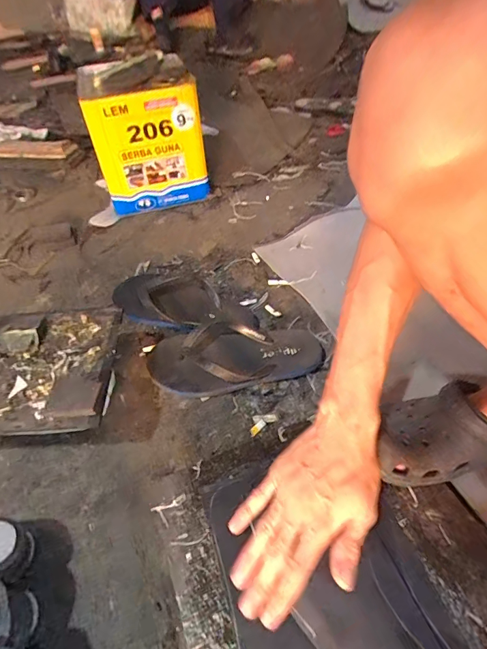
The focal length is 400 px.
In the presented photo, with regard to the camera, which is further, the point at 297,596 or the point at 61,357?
the point at 61,357

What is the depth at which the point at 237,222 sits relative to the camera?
35.30 inches

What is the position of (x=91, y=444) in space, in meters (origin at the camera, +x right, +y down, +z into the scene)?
(-0.207, 0.164, 0.539)

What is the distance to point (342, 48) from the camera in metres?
1.512

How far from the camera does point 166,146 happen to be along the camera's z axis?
881 mm

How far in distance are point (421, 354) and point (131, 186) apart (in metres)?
0.702

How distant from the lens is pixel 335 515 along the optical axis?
0.372 metres

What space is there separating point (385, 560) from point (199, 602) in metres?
0.179

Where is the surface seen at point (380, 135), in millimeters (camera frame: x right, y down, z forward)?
(73, -100, 210)

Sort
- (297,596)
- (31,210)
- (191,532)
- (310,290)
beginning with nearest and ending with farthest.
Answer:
1. (297,596)
2. (191,532)
3. (310,290)
4. (31,210)

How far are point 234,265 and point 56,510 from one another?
0.505m

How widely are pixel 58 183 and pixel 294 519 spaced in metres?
1.012

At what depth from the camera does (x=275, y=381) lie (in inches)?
23.17

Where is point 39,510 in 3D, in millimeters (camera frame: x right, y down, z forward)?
(-250, 229, 486)

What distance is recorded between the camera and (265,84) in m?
1.577

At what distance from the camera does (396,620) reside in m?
0.346

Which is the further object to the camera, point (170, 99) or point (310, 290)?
point (170, 99)

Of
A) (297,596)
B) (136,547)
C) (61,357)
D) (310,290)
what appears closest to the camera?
(297,596)

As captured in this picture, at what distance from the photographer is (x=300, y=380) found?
0.592 m

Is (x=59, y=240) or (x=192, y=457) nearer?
(x=192, y=457)

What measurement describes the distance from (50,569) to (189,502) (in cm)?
17.2

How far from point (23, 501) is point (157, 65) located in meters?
0.818

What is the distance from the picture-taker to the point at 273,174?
1059 mm
